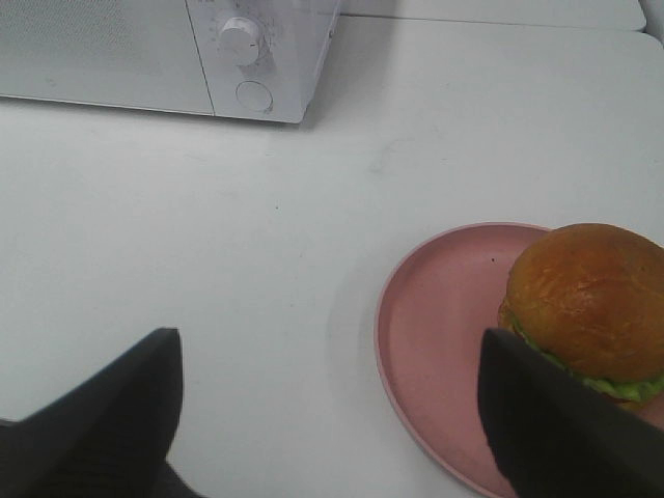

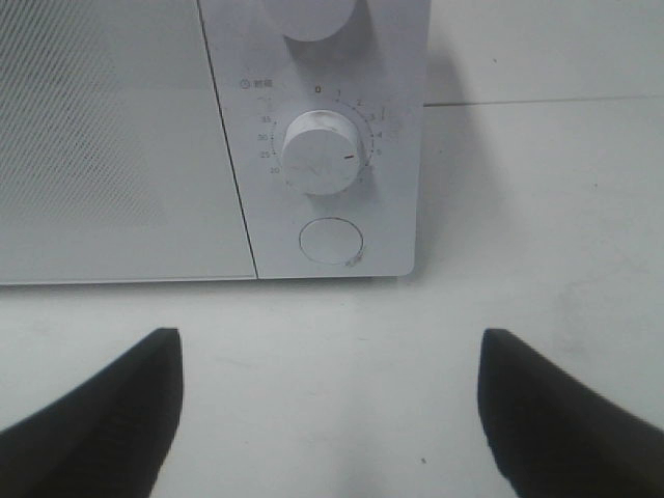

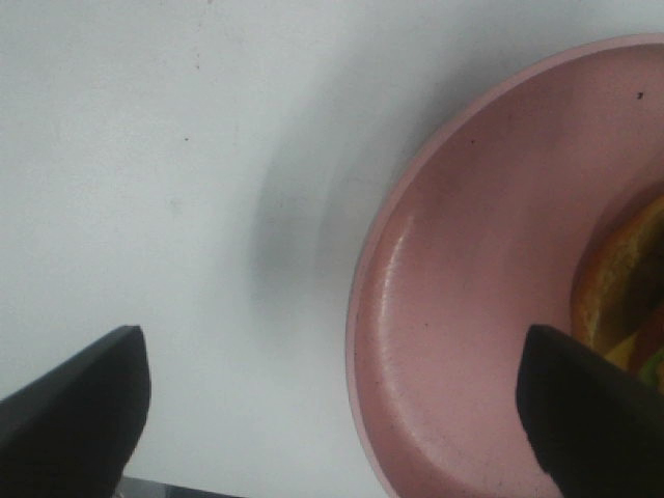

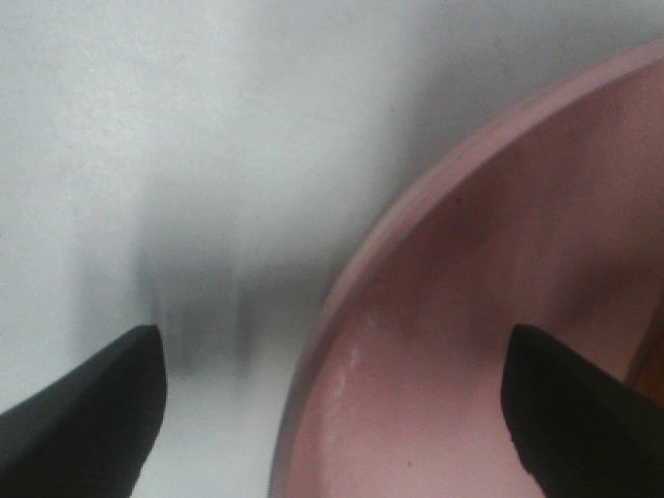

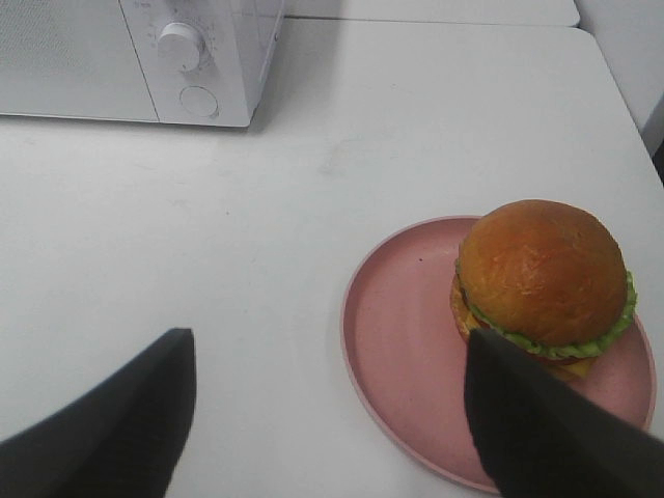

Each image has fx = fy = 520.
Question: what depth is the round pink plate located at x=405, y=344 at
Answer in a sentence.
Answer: It's 376 mm away.

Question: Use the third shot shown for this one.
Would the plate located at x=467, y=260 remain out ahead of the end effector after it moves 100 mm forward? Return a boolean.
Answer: False

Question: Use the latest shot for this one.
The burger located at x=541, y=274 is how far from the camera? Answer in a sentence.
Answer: The burger located at x=541, y=274 sits about 279 mm away.

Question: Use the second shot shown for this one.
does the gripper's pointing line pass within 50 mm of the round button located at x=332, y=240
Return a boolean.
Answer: True

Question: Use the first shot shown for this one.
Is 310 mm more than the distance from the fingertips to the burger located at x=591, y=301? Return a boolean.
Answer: True

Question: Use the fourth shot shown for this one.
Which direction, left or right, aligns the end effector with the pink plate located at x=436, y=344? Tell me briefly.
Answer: Going by the photo, right.

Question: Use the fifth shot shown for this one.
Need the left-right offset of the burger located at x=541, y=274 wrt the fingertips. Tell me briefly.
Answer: Around 115 mm right.

